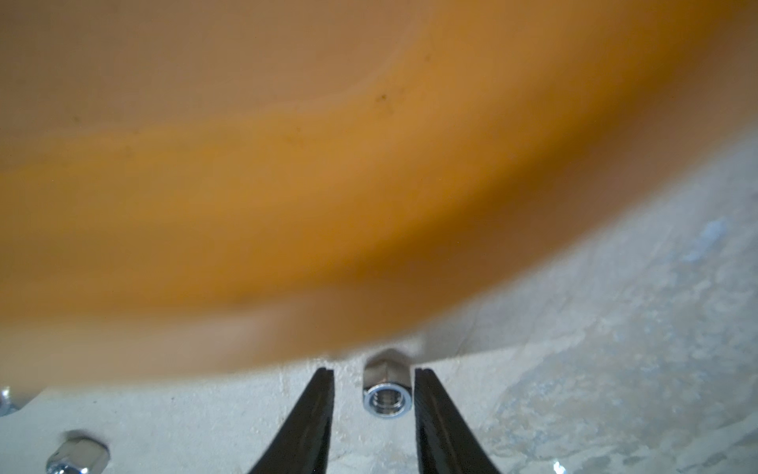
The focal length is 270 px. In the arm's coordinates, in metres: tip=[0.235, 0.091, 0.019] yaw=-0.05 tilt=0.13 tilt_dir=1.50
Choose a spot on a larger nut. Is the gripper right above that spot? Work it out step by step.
Larger nut: pixel (388, 400)
Going straight down, the gripper lands at: (376, 373)
Gap right in the picture ≈ 0.005 m
Gap up in the picture ≈ -0.011 m
Picture right, in the arm's axes = (cos(yaw), sin(yaw)) = (cos(-0.05), sin(-0.05)) = (0.999, -0.050)
Picture up, in the arm's axes = (-sin(yaw), cos(yaw)) = (0.050, 0.999)
Move = gap right × picture right + gap up × picture up = 0.005 × (0.999, -0.050) + (-0.011) × (0.050, 0.999) = (0.004, -0.011) m
Goal = tip + move = (0.235, 0.091) + (0.004, -0.011) = (0.239, 0.080) m
Distance to move = √(0.004² + (-0.011)²) = 0.012 m
Lined up (within 0.02 m)? 0.012 < 0.02, so yes
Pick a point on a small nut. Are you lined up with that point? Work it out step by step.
Small nut: pixel (83, 456)
Going straight down, the gripper lands at: (376, 373)
Gap right in the picture ≈ -0.134 m
Gap up in the picture ≈ -0.051 m
Picture right, in the arm's axes = (cos(yaw), sin(yaw)) = (cos(-0.05), sin(-0.05)) = (0.999, -0.050)
Picture up, in the arm's axes = (-sin(yaw), cos(yaw)) = (0.050, 0.999)
Move = gap right × picture right + gap up × picture up = -0.134 × (0.999, -0.050) + (-0.051) × (0.050, 0.999) = (-0.136, -0.044) m
Goal = tip + move = (0.235, 0.091) + (-0.136, -0.044) = (0.099, 0.047) m
Distance to move = √((-0.136)² + (-0.044)²) = 0.143 m
Lined up (within 0.02 m)? 0.143 ≥ 0.02, so no
